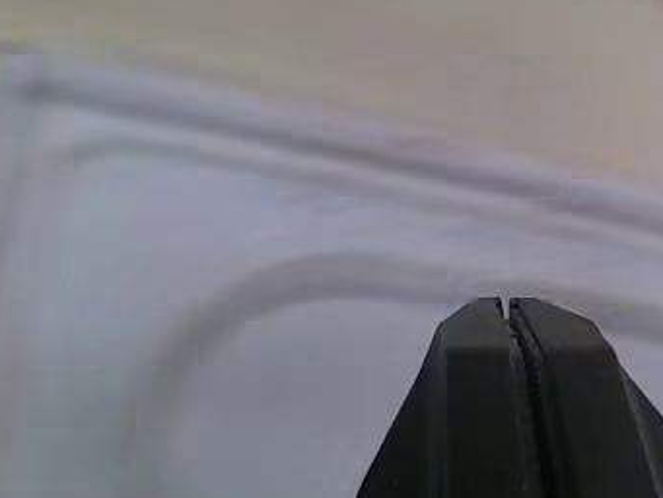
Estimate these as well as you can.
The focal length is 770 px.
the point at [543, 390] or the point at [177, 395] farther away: The point at [177, 395].
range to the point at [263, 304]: 0.118 m.
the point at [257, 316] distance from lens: 0.117 m.
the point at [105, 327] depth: 0.112 m.
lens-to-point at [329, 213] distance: 0.126 m.
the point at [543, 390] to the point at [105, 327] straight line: 0.066 m.
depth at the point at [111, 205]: 0.117 m.
